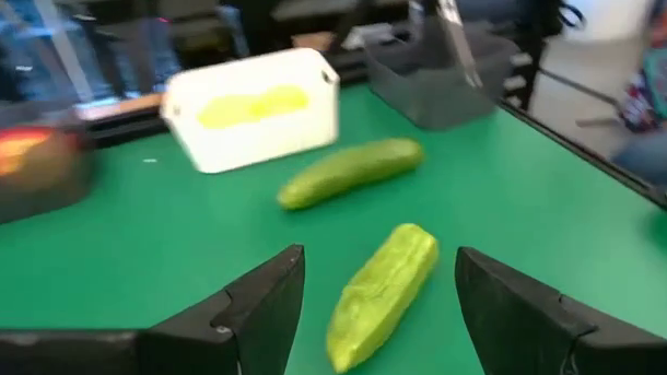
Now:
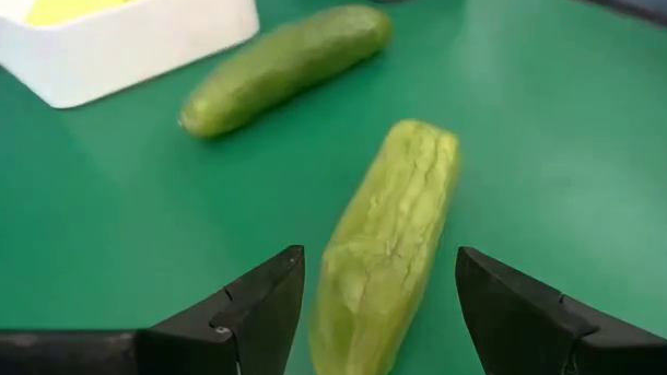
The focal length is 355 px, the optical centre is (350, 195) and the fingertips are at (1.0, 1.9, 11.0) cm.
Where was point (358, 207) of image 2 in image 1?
[367, 268]
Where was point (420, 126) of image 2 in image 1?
[413, 228]
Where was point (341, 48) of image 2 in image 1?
[386, 166]
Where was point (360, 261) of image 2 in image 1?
[358, 294]
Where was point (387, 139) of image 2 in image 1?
[392, 232]
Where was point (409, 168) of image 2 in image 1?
[401, 252]
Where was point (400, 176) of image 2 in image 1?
[394, 255]
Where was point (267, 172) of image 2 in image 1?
[321, 238]
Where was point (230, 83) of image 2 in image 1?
[311, 179]
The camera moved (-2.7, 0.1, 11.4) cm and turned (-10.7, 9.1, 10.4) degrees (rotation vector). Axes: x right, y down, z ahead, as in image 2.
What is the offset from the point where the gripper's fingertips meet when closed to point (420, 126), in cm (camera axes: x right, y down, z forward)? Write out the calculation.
In image 1: (413, 228)
Lens distortion: small
With the camera's turn undone = (413, 228) rotated by (10.7, -9.1, -10.4) degrees = (355, 155)
Shift in x = 355 − 420 = -65 px
Pixels from centre = 355 − 350 = 5 px
Depth = (focal length × move right − pixels from centre × move ahead) / shift = (355 × (-2.7) − 5 × 11.4) / (-65) = (-958.5 − 57) / (-65) = -1015.5 / (-65) = 15.6 cm
Right of the camera = (x − centre x) × depth / focal length = (420 − 350) × 15.6 / 355 = 3.1 cm
Down from the camera = (y − centre y) × depth / focal length = (126 − 195) × 15.6 / 355 = -3.0 cm
From the fingertips = (right, down, depth) − fingertips = (3.1, -3.0, 15.6) − (1.0, 1.9, 11.0) = (2.1, -4.9, 4.6) cm
Would the fingertips close on that exact spot? no
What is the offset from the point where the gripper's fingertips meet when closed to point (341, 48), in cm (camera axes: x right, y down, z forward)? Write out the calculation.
In image 1: (386, 166)
Lens distortion: small
With the camera's turn undone = (386, 166) rotated by (10.7, -9.1, -10.4) degrees = (318, 97)
Shift in y = 97 − 48 = 49 px
Pixels from centre = 97 − 195 = -98 px
Depth = (focal length × move down − pixels from centre × move ahead) / shift = (355 × 0.1 − (-98) × 11.4) / 49 = (35.5 − (-1117.2)) / 49 = 1152.7 / 49 = 23.5 cm
Right of the camera = (x − centre x) × depth / focal length = (341 − 350) × 23.5 / 355 = -0.6 cm
Down from the camera = (y − centre y) × depth / focal length = (48 − 195) × 23.5 / 355 = -9.7 cm
From the fingertips = (right, down, depth) − fingertips = (-0.6, -9.7, 23.5) − (1.0, 1.9, 11.0) = (-1.6, -11.6, 12.5) cm
Would the fingertips close on that exact spot? no
